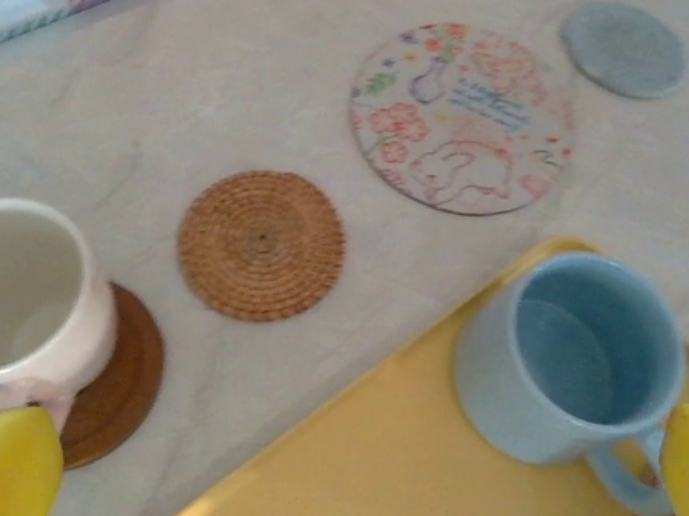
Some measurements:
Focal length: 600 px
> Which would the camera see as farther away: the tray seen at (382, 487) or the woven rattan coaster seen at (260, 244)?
The woven rattan coaster is deeper.
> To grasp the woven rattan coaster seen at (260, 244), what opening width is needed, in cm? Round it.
Around 11 cm across.
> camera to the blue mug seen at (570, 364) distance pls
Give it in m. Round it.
Roughly 0.37 m from the viewpoint.
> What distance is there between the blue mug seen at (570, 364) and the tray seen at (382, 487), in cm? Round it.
About 14 cm, straight-line.
